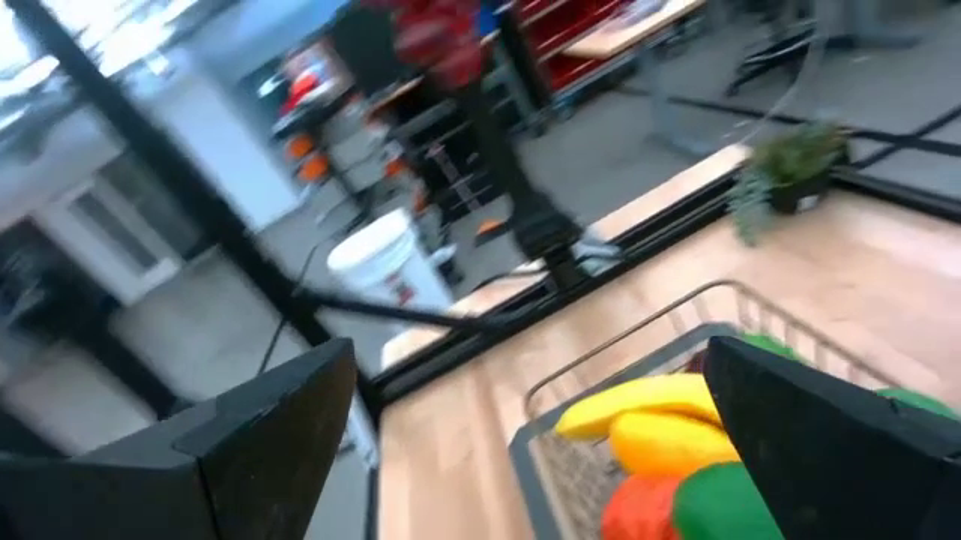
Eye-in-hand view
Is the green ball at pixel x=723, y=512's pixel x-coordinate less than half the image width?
No.
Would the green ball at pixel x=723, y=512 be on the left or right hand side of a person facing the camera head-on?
Left.
